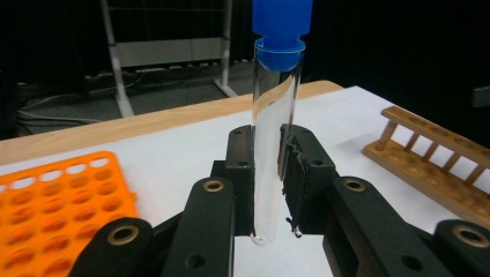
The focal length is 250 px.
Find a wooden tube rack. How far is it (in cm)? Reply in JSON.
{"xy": [451, 191], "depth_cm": 34.9}
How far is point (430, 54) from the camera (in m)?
0.922
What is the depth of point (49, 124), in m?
1.420
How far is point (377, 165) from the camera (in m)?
0.402
